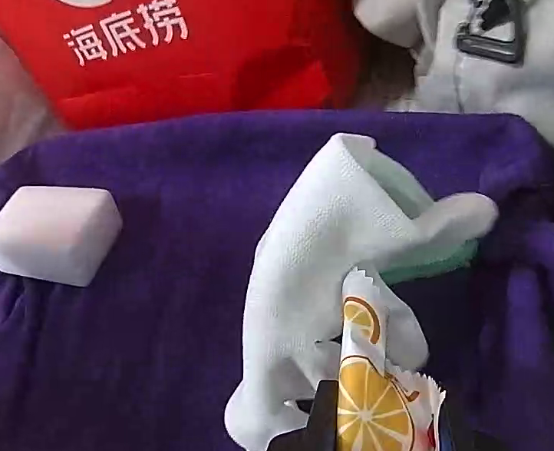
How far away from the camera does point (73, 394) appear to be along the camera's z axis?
8.52 inches

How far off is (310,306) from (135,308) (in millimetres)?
143

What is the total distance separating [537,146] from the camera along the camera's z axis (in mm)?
175

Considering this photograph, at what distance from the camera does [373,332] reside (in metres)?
0.11

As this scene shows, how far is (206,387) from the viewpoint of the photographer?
0.20 metres

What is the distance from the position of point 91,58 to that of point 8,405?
211mm

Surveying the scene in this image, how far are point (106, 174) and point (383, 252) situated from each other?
0.751 ft

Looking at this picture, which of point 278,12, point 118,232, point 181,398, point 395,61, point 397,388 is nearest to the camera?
point 397,388

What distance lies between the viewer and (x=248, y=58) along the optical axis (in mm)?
247

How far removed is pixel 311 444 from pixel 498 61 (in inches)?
7.00

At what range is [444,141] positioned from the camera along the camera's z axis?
0.21 metres

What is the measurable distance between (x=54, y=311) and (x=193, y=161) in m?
0.12

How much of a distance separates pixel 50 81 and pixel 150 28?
11.6 cm

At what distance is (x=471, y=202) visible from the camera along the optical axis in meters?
0.13

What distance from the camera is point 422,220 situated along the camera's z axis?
12.2 centimetres

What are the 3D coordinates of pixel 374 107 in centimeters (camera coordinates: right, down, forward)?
(5.8, -7.4, 28.3)

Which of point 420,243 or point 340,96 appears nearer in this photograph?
point 420,243

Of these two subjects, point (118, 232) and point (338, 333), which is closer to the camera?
point (338, 333)

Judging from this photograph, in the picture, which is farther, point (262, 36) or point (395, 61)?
point (395, 61)

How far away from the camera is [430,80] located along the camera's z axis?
0.23 m

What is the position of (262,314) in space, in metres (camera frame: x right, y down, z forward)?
(-0.004, 0.023, 0.120)

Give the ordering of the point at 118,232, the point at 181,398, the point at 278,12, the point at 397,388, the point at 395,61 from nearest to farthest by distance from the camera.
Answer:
the point at 397,388 < the point at 181,398 < the point at 278,12 < the point at 118,232 < the point at 395,61

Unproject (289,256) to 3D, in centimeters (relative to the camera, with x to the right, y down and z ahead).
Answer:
(0.3, 0.8, 11.7)
